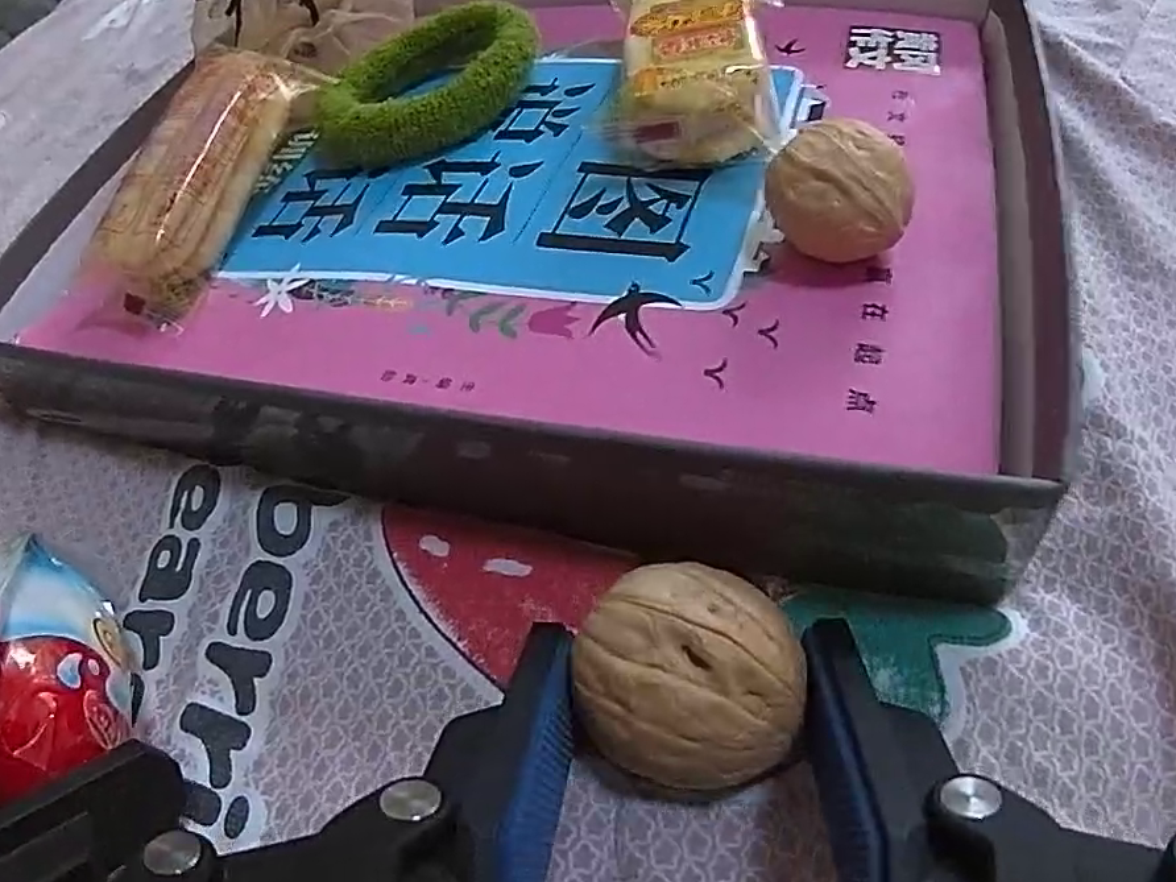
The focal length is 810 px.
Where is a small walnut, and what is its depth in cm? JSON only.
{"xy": [683, 666], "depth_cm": 10.5}
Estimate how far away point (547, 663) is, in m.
0.108
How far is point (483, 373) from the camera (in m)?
0.171
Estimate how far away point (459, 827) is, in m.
0.076
